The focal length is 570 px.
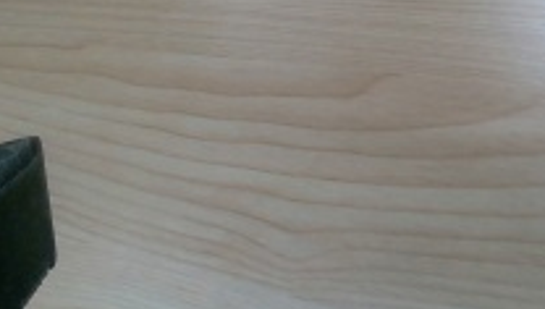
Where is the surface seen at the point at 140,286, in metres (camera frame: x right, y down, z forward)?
(-0.037, 0.037, 0.164)

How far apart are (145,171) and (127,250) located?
0.098ft

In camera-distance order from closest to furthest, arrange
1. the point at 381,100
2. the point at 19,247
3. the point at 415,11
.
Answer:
the point at 19,247 < the point at 381,100 < the point at 415,11

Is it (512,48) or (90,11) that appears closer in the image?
(512,48)

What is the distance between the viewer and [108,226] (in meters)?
0.181

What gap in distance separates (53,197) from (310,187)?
88 millimetres

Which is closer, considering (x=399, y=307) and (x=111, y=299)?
(x=399, y=307)

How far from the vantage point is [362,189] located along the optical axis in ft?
0.551

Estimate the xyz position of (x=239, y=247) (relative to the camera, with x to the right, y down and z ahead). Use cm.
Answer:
(-0.9, 2.6, 16.5)

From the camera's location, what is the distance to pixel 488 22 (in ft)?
0.657

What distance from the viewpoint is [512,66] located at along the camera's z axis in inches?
7.28

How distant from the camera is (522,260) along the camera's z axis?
0.472 feet

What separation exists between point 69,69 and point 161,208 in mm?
94

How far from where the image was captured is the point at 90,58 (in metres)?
0.242

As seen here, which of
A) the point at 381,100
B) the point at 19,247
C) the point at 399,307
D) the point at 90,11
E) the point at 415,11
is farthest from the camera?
the point at 90,11

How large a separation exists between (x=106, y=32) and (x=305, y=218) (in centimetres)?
13.9

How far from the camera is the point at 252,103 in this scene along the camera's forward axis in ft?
0.661

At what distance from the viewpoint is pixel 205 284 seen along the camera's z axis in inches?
6.31

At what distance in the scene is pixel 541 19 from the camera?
19.6cm

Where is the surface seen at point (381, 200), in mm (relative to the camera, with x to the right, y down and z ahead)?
(31, 13, 164)

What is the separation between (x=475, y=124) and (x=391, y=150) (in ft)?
0.088

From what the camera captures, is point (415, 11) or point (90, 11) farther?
point (90, 11)

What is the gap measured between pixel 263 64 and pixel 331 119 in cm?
4.1
